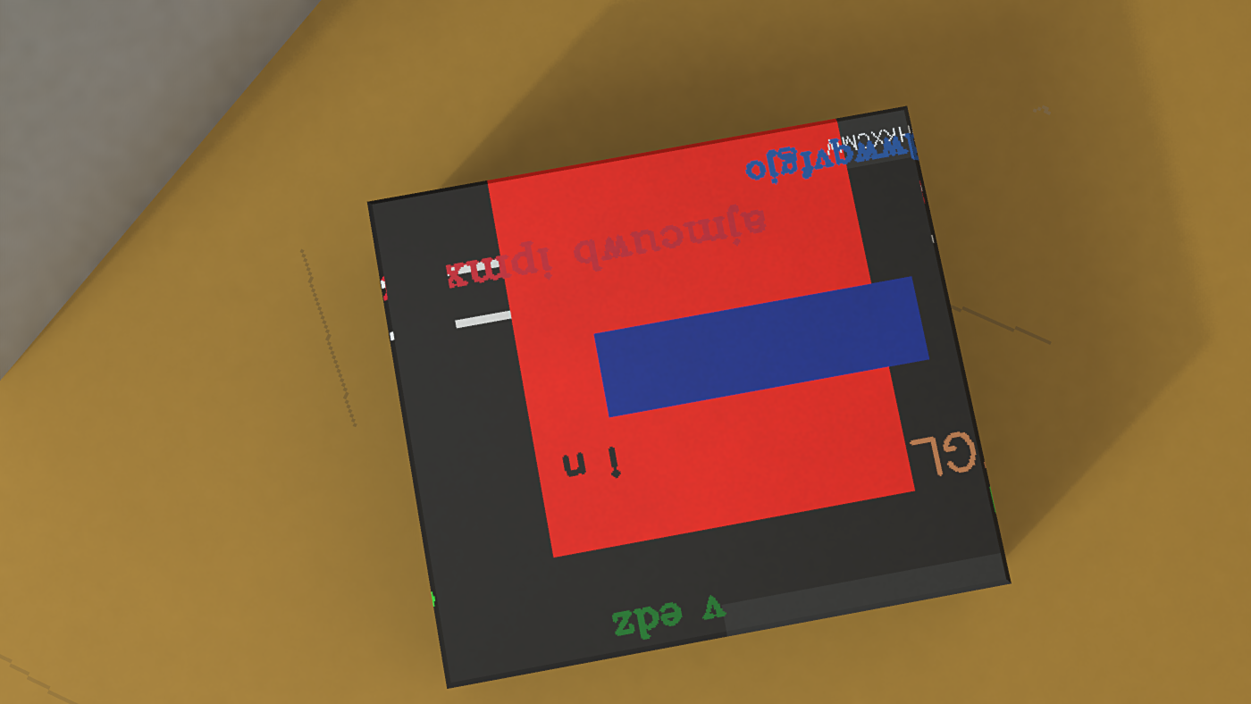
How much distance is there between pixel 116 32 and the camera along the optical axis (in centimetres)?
24.7

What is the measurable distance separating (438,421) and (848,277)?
66 millimetres

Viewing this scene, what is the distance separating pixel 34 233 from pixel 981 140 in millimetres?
155

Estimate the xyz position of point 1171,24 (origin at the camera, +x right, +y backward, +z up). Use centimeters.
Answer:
(9.4, -30.2, 5.6)

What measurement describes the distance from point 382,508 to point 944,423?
0.092 meters

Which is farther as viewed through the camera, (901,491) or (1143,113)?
(1143,113)

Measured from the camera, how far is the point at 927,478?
26.1 centimetres

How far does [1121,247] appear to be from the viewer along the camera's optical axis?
0.295 meters

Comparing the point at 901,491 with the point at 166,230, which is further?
the point at 166,230

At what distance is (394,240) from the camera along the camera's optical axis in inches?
10.52

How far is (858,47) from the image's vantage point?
0.301 m

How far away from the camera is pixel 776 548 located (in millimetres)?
260

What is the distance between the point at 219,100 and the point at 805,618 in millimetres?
129

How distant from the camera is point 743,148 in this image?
27.0cm

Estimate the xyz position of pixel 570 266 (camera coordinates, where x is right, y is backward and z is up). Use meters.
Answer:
(-0.008, -0.267, 0.013)

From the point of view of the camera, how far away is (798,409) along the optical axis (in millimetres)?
263

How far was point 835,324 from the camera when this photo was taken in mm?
265

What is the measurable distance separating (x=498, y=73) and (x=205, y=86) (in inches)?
1.93

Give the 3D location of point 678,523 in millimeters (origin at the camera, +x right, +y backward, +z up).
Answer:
(8, -260, -25)
